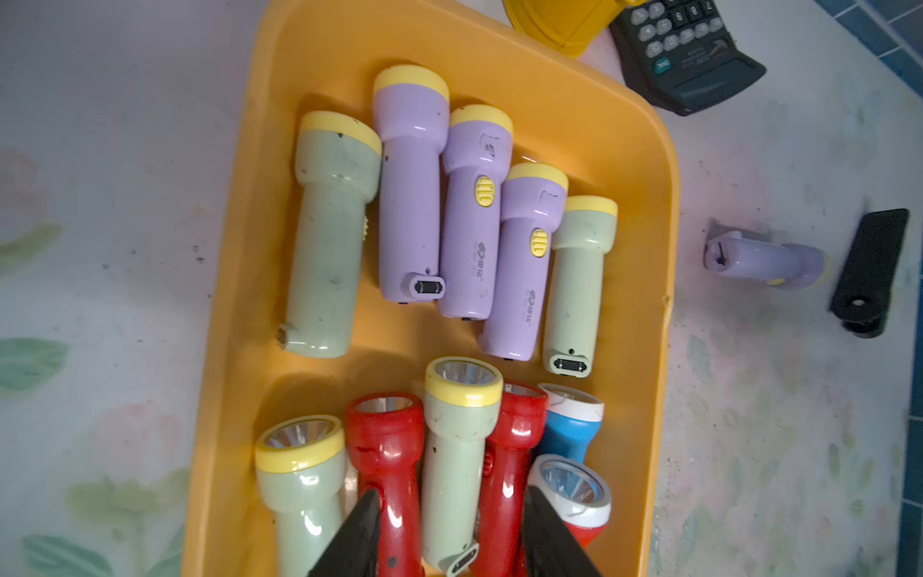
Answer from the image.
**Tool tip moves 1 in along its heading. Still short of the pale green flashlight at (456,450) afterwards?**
yep

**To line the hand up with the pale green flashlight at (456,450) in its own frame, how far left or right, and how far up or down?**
0.1 in to the right / 2.6 in down

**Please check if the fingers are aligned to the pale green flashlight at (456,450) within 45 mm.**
nope

